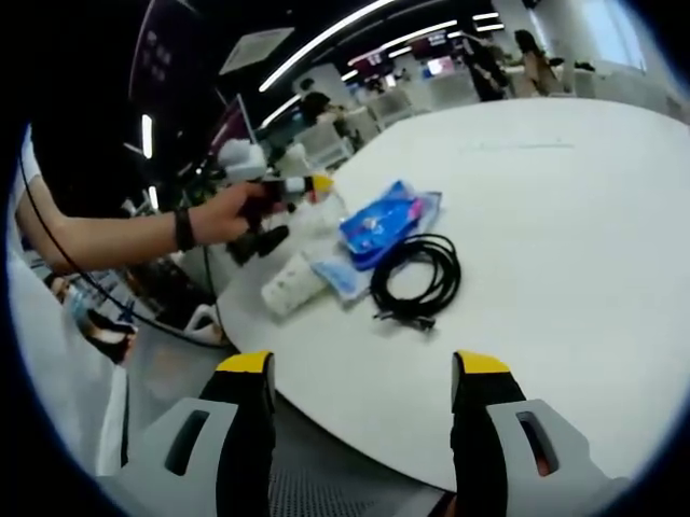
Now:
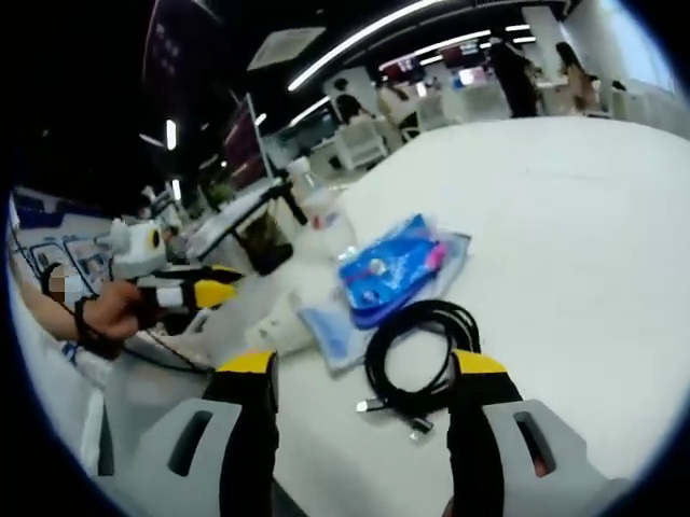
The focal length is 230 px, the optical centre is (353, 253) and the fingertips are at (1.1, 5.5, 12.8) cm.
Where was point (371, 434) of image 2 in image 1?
[381, 343]
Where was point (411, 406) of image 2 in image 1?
[413, 310]
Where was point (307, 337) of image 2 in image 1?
[320, 283]
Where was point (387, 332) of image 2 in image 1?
[385, 267]
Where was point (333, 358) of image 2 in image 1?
[345, 293]
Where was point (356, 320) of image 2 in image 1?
[357, 265]
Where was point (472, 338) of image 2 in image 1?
[452, 260]
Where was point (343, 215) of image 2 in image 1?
[334, 191]
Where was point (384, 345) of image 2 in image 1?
[384, 274]
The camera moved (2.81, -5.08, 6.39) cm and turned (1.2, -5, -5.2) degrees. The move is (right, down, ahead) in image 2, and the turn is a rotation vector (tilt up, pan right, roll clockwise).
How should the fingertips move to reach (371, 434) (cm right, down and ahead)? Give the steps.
Match in image 1: (381, 343)
Lens distortion: too large to triangulate
Depth by eye ≈ 14.4 cm
Right of the camera ≈ 1.4 cm
Down from the camera ≈ 14.9 cm
Offset = (right, down, depth) - fingertips = (1.4, 14.9, 14.4) - (1.1, 5.5, 12.8) = (0.3, 9.4, 1.6) cm
Between the fingers? no
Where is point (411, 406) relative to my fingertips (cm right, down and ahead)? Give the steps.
Match in image 1: (413, 310)
Lens distortion: too large to triangulate
Depth by eye ≈ 14.2 cm
Right of the camera ≈ 4.4 cm
Down from the camera ≈ 11.7 cm
Offset = (right, down, depth) - fingertips = (4.4, 11.7, 14.2) - (1.1, 5.5, 12.8) = (3.3, 6.2, 1.4) cm
Between the fingers? no
